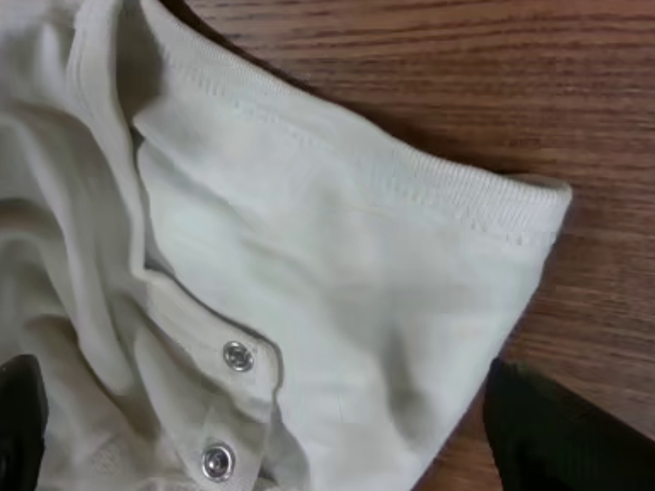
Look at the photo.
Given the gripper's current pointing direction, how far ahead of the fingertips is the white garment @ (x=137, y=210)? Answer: 7.3 centimeters
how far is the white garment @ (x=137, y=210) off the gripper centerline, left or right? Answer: 4.2 centimeters to the left
